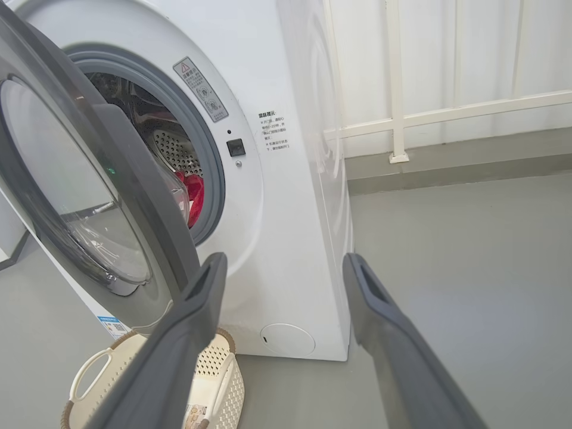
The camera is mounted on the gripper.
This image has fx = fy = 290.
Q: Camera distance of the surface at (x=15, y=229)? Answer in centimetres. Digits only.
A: 143.9
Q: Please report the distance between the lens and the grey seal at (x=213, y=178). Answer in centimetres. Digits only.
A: 40.1
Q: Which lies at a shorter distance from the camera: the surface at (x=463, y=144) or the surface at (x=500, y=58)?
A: surface at (x=500, y=58)
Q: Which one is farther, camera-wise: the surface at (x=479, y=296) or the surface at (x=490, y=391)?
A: surface at (x=479, y=296)
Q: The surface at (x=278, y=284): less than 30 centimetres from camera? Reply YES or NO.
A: NO
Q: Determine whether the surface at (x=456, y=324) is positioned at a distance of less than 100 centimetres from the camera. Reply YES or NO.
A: YES
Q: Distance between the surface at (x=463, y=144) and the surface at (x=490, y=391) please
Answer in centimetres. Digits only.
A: 89.9
